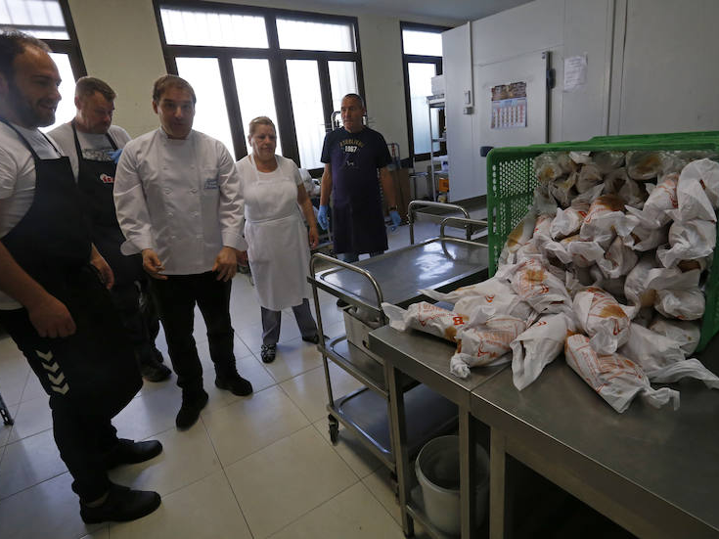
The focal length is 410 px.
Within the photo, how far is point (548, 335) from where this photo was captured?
79cm

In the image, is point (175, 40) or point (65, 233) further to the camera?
point (175, 40)

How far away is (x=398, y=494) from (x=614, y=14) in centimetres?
265

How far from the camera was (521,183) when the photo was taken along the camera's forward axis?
3.85 ft

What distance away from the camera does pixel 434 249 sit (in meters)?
1.76

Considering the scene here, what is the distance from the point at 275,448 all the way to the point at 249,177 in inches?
53.2

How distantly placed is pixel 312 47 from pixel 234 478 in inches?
191

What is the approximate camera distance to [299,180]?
2348 mm

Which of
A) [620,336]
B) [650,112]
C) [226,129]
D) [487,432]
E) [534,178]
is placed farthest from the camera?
[226,129]

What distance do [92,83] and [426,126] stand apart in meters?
5.05

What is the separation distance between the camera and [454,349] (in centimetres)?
92

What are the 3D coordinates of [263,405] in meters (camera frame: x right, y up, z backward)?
(-0.47, -0.68, -2.07)

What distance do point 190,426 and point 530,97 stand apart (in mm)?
2846

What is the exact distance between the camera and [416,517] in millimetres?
1205

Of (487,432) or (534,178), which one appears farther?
(487,432)

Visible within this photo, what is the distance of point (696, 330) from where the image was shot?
761mm

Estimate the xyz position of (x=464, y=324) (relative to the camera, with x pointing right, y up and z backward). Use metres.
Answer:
(0.23, -0.12, -0.90)

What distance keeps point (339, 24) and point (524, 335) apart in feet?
17.8

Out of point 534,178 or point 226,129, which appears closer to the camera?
point 534,178

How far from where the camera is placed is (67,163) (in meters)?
1.29

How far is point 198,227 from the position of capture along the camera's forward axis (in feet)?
5.90

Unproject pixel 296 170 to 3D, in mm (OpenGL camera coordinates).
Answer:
(-349, 557, -2331)

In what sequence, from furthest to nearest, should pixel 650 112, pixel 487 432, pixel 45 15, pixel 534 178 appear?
pixel 45 15, pixel 650 112, pixel 487 432, pixel 534 178
